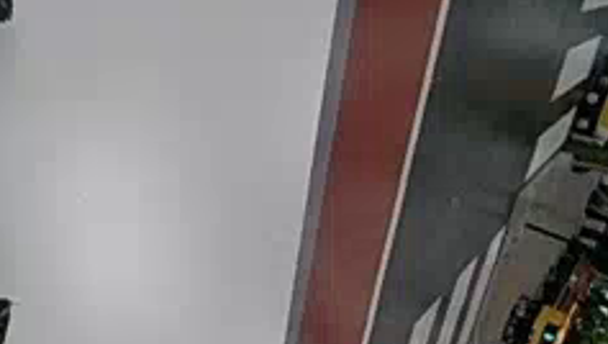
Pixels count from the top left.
The distance between the lens and the spot at pixel x=304, y=322 is 9.2 ft.
The distance between the lens and the spot at pixel x=514, y=109 is 15.7 ft.
The distance between the lens and the spot at pixel x=514, y=147 is 17.3 ft.
The distance between the lens and the spot at pixel x=175, y=62 is 1.0 ft.
The distance between the lens and the spot at pixel x=168, y=11 is 1.0 ft.
The distance between the lens and the spot at pixel x=491, y=163 is 15.5 ft.
The distance from the spot at pixel x=175, y=62 to the spot at pixel x=168, y=11 is 0.1 ft.
